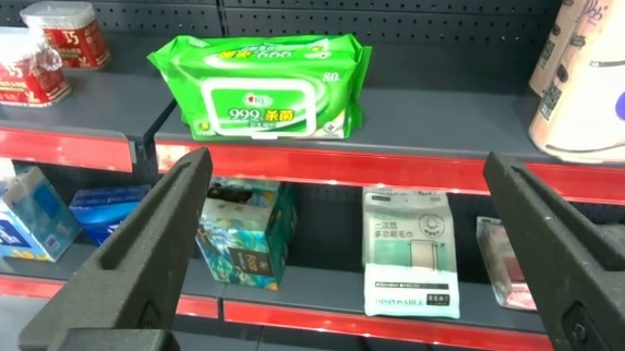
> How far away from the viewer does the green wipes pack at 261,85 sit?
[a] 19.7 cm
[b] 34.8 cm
b
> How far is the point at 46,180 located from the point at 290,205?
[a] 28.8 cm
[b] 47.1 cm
b
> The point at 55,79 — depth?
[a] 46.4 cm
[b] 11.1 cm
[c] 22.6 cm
a
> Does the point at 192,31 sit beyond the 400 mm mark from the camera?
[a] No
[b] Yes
b
